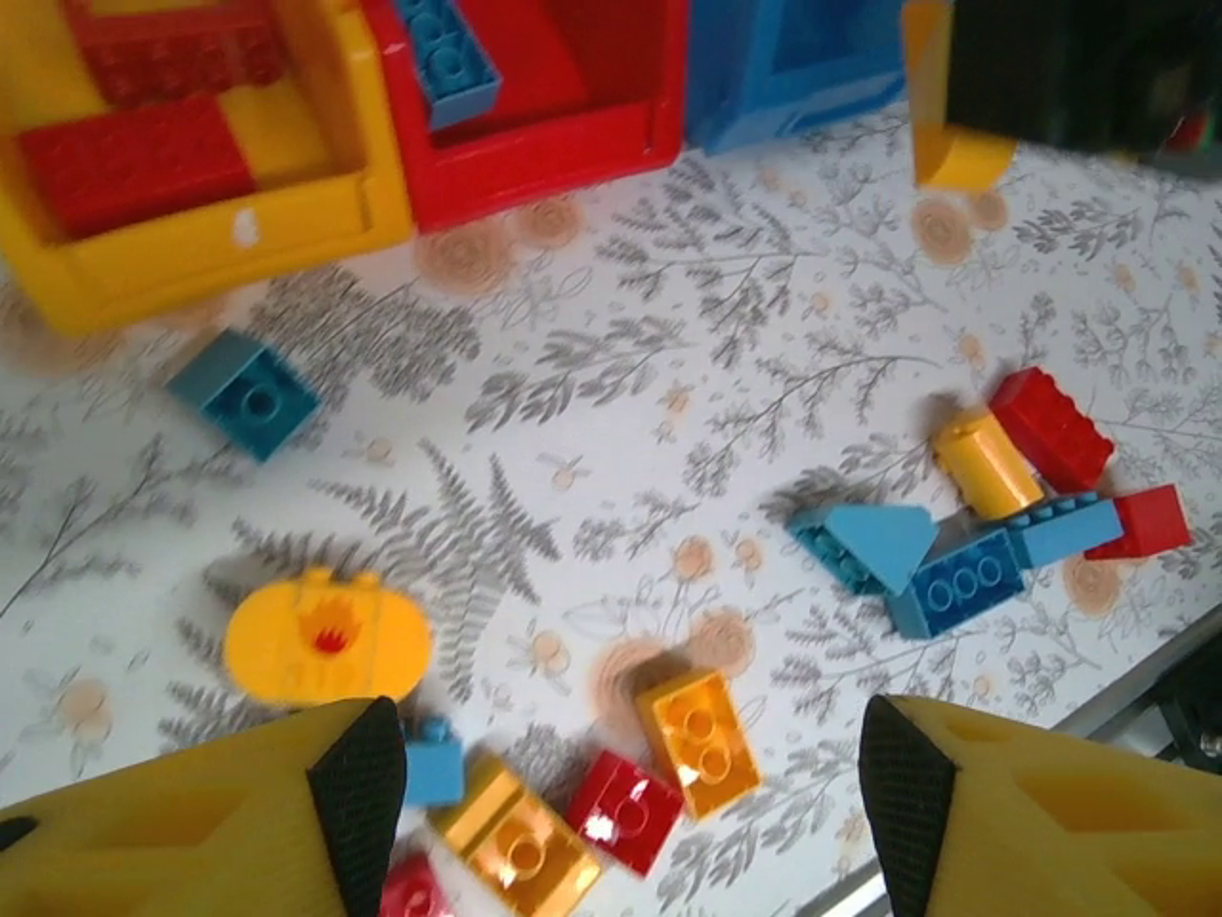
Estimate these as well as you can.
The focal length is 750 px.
**How far does the orange brick at x=697, y=726 extend at its longest? Give it in centimetres. Tell me briefly.**
5.2 cm or so.

**How wide is the blue brick at x=243, y=392 where the fingers would close on it? Give it in centimetres. Tell me briefly.**
Roughly 4.1 cm.

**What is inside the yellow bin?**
Red toy bricks

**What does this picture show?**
A gripper with yellow fingers is over a surface with a floral pattern, where colourful toy bricks lie scattered near yellow, red and blue bins.

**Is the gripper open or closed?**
The gripper is open.

**In the real world, how wide is the red brick at x=627, y=812? Give it in centimetres. Answer in a sentence.**
It's about 3.7 cm across.

**Confirm or deny: the orange brick at x=697, y=726 is wider than 6.3 cm. Return a boolean.**
False

